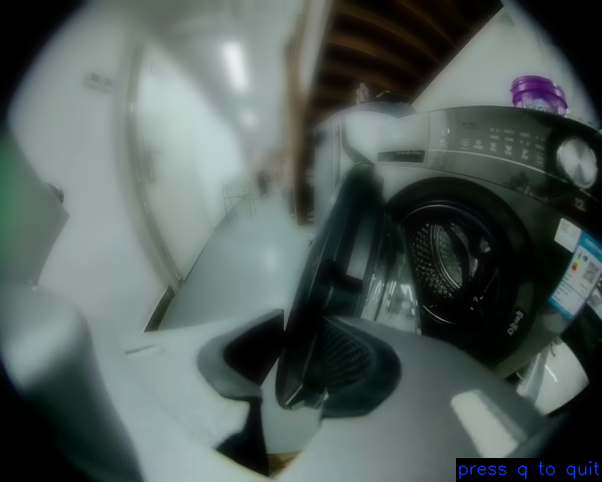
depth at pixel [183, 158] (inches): 43
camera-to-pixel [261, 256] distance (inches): 52
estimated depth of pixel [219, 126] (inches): 84
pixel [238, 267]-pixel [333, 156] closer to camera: pixel [333, 156]
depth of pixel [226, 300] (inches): 34
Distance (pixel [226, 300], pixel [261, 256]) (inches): 21
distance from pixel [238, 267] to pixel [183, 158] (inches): 50
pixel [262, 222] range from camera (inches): 83
